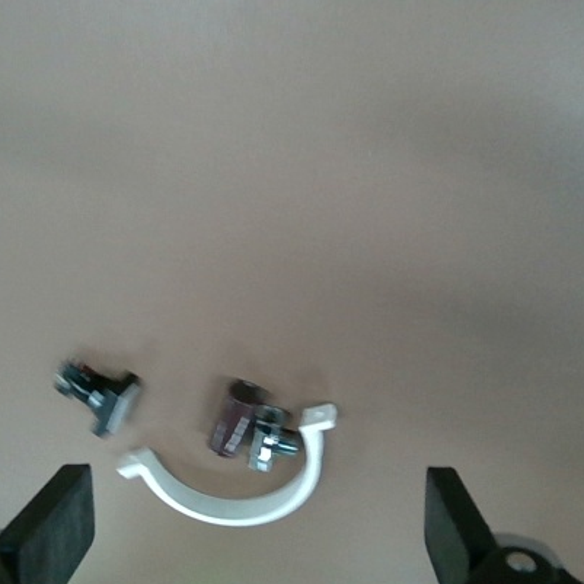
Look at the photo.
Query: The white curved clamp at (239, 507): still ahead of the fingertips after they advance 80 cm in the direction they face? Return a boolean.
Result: false
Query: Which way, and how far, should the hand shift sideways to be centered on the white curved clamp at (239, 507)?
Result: For the white curved clamp at (239, 507): 4.0 cm left.
